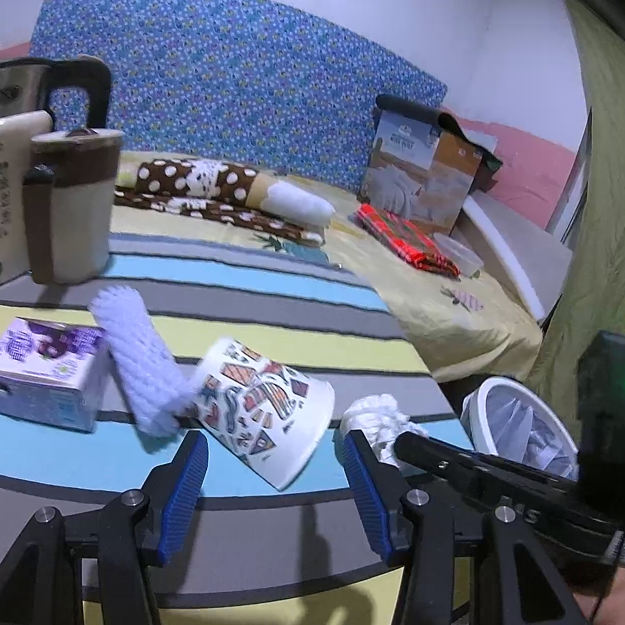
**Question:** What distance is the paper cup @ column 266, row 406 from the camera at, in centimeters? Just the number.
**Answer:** 16.5

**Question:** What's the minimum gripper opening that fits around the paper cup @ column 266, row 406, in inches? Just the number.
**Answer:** 3.0

